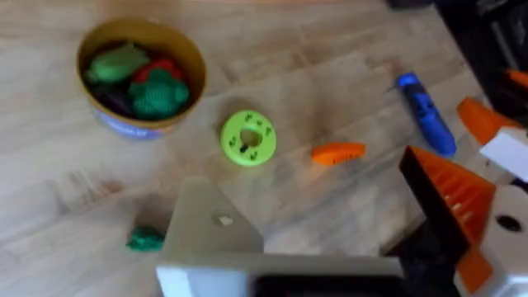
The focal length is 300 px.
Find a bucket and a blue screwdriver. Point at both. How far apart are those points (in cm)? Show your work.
Bucket: pixel (140, 74), depth ≈ 37.4 cm
Blue screwdriver: pixel (426, 114), depth ≈ 68.7 cm
Difference across the image ≈ 52.8 cm
Depth difference = 68.7 − 37.4 = 31.3 cm
Total distance = √(difference across the image² + depth difference²) = √(52.8² + 31.3²) = 61.4 cm
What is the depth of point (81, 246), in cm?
36.1
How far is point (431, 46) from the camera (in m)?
0.83
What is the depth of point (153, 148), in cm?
43.1
